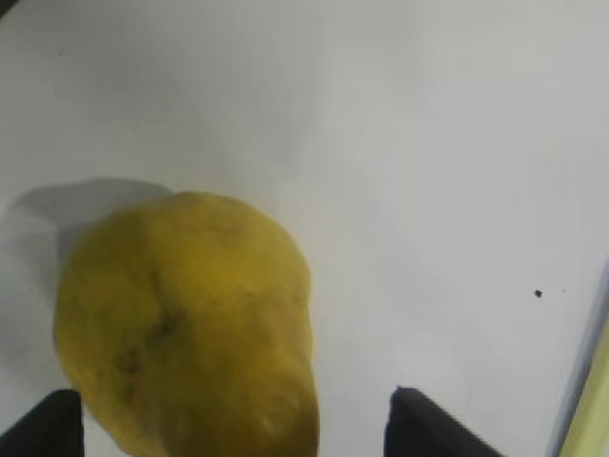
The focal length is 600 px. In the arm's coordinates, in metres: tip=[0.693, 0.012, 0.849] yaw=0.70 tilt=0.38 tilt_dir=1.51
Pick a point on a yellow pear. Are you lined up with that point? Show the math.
Yellow pear: pixel (184, 330)
Spot straight below the gripper: (236, 432)
Error right in the picture ~ -0.009 m
Error up in the picture ~ 0.021 m
Picture right, in the arm's axes = (cos(yaw), sin(yaw)) = (cos(0.70), sin(0.70)) = (0.765, 0.644)
Picture up, in the arm's axes = (-sin(yaw), cos(yaw)) = (-0.644, 0.765)
Move = error right * picture right + error up * picture up = -0.009 * (0.765, 0.644) + 0.021 * (-0.644, 0.765) = (-0.020, 0.010) m
Target = tip + move = (0.693, 0.012) + (-0.020, 0.010) = (0.673, 0.022) m
Length of the move = sqrt((-0.020)**2 + 0.010**2) = 0.022 m
Lined up (within 0.02 m)? 0.022 >= 0.02, so no
